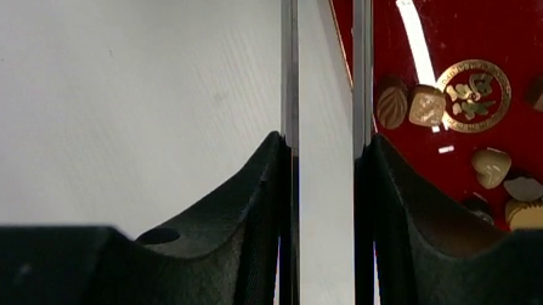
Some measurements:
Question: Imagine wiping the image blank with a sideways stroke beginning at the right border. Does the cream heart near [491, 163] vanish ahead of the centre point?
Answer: Yes.

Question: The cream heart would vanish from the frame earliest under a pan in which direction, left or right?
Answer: Left.

